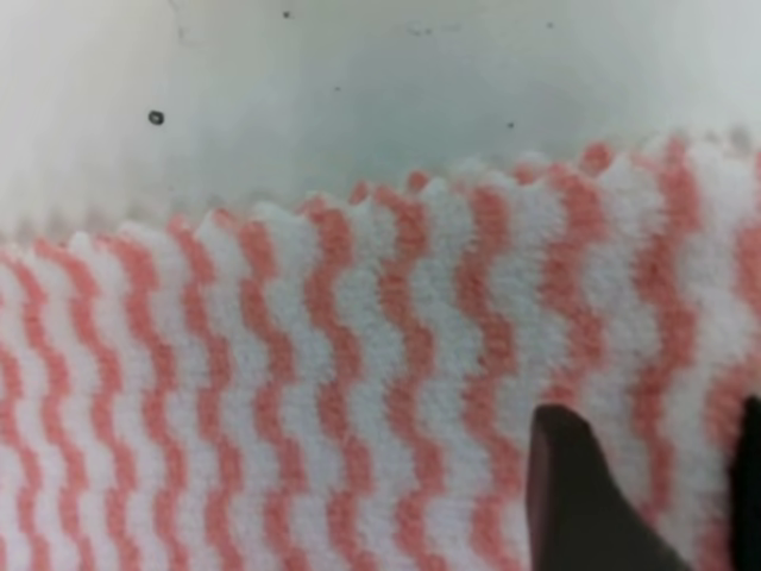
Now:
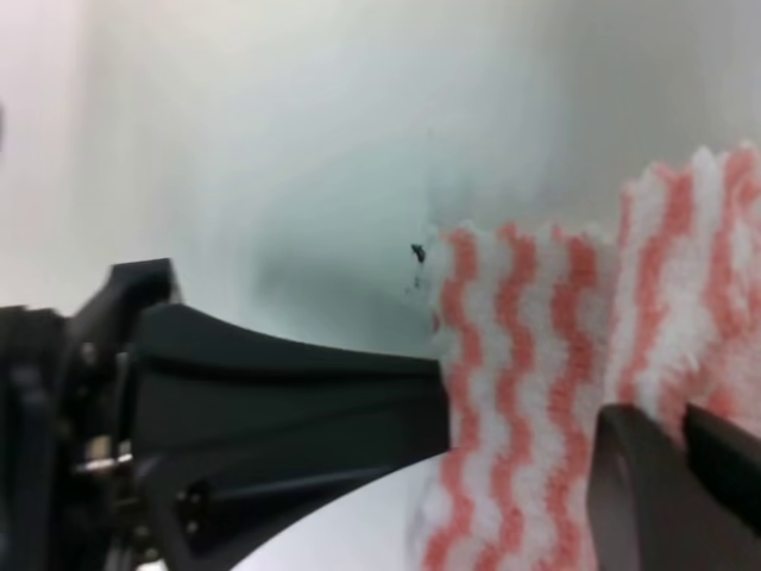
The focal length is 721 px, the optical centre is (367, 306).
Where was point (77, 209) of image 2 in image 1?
out of view
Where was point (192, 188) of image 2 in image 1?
out of view
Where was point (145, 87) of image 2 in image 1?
out of view
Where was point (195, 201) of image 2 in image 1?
out of view
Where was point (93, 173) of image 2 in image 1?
out of view
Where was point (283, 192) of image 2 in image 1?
out of view
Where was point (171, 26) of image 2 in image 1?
out of view
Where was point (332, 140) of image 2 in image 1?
out of view
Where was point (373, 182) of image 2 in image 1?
out of view
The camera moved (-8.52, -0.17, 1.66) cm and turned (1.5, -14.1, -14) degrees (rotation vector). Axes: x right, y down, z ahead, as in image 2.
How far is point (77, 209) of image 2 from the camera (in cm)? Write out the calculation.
In image 1: out of view, so can't triangulate
Estimated depth ≈ 29.6 cm
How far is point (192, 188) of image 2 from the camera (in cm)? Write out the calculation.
In image 1: out of view, so can't triangulate
Estimated depth ≈ 25.3 cm
